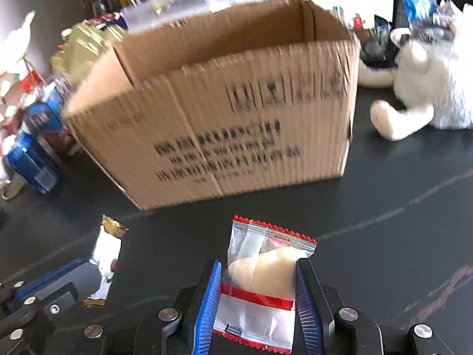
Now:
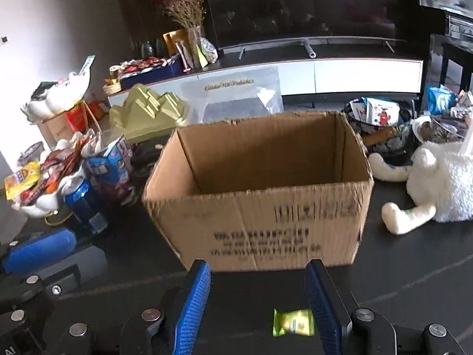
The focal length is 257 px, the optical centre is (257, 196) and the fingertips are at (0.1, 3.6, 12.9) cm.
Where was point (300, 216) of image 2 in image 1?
[265, 99]
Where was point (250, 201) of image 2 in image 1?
[190, 83]
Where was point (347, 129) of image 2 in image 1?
[316, 8]
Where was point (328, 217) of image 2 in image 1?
[304, 100]
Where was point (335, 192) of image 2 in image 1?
[310, 57]
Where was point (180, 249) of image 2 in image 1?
[121, 179]
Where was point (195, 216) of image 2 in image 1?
[125, 123]
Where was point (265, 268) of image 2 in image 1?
[232, 190]
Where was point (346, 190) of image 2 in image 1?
[325, 54]
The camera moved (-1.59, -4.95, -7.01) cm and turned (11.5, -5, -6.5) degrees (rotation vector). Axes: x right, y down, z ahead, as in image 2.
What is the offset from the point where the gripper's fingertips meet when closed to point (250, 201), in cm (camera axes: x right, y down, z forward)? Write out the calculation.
Same point in image 1: (190, 83)
Lens distortion: too large to triangulate
Depth ~ 23.6 cm
Right of the camera = (x - centre x) * depth / focal length = (250 - 257) * 23.6 / 257 = -0.6 cm
Down from the camera = (y - centre y) * depth / focal length = (201 - 196) * 23.6 / 257 = 0.5 cm
Offset = (right, down, depth) - fingertips = (-0.6, 0.5, 23.6) - (0.1, 3.6, 12.9) = (-0.7, -3.1, 10.7) cm
If I closed now, would that point be between the fingertips? no
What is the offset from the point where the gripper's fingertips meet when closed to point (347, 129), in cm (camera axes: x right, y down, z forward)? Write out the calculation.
Same point in image 1: (316, 8)
Lens distortion: too large to triangulate
Depth ~ 29.2 cm
Right of the camera ~ 11.0 cm
Down from the camera ~ -8.1 cm
Offset = (right, down, depth) - fingertips = (11.0, -8.1, 29.2) - (0.1, 3.6, 12.9) = (10.9, -11.7, 16.3) cm
If I closed now, would that point be between the fingertips? no
